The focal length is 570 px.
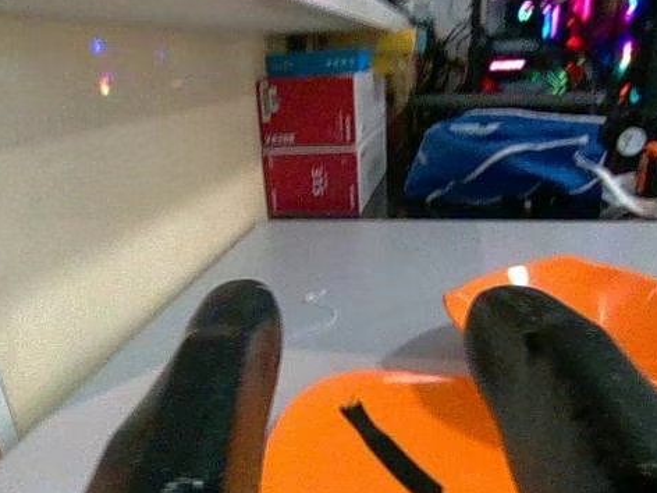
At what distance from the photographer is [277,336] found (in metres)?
0.095

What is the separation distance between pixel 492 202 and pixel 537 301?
806mm

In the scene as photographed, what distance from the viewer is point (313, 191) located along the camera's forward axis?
0.869 m

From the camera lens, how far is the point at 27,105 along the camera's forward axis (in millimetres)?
398

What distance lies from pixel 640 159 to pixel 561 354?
87.6 cm

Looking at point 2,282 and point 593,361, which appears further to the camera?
point 2,282

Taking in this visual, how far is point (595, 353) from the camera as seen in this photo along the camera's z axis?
70mm

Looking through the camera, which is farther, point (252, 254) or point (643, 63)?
point (643, 63)

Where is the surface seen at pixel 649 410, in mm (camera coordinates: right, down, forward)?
(36, 18, 62)

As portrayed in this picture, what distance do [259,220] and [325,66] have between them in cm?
24.8

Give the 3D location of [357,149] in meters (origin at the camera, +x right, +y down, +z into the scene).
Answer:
(0.042, -0.143, 0.842)

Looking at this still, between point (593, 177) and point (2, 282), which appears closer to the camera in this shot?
point (2, 282)

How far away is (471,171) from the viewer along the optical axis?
844mm

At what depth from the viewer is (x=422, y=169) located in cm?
87.9

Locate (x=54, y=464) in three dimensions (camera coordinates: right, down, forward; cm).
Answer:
(-17.0, 13.6, 34.5)

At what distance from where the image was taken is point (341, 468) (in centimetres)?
31.3

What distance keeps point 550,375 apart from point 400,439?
0.278 meters

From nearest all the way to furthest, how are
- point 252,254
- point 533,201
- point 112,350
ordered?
point 112,350 → point 252,254 → point 533,201

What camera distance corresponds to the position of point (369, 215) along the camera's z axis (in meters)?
0.865

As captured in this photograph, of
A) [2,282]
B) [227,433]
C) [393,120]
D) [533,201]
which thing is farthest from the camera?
[393,120]

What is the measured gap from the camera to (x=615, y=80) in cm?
112.4

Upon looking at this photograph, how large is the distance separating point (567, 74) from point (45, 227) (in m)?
1.078

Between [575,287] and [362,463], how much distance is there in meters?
0.233
